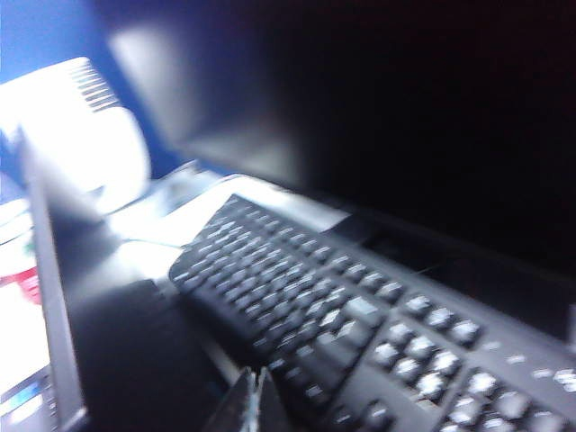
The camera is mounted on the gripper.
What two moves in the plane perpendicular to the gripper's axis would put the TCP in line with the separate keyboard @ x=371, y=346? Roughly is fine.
Right 66 mm / down 171 mm

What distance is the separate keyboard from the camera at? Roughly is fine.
317 mm

